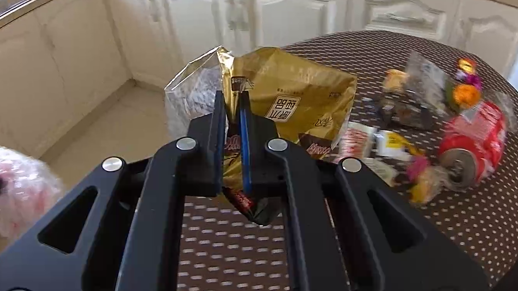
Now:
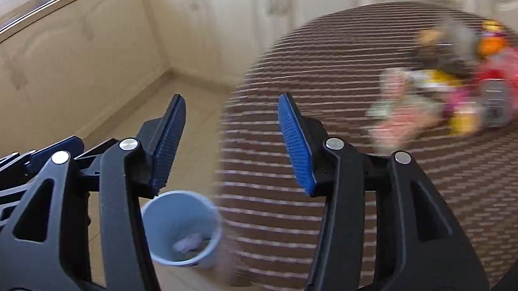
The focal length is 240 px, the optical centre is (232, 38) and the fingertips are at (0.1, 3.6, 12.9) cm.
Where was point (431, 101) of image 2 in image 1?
[391, 167]
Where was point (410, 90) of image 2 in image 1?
[371, 155]
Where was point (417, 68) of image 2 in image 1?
[379, 127]
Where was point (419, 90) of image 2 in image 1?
[379, 157]
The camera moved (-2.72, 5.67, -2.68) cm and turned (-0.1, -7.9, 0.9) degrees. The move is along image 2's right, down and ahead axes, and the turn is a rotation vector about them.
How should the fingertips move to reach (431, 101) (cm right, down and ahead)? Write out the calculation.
Same point in image 1: (391, 167)
Lens distortion: too large to triangulate
Depth ≈ 17.6 cm
Right of the camera ≈ 20.5 cm
Down from the camera ≈ 6.5 cm
Offset = (right, down, depth) − fingertips = (20.5, 6.5, 17.6) − (0.1, 3.6, 12.9) = (20.4, 2.9, 4.7) cm
Between the fingers? no
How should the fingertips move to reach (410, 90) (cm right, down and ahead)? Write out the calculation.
Same point in image 1: (371, 155)
Lens distortion: too large to triangulate
Depth ≈ 20.2 cm
Right of the camera ≈ 19.3 cm
Down from the camera ≈ 5.7 cm
Offset = (right, down, depth) − fingertips = (19.3, 5.7, 20.2) − (0.1, 3.6, 12.9) = (19.2, 2.1, 7.3) cm
Between the fingers? no
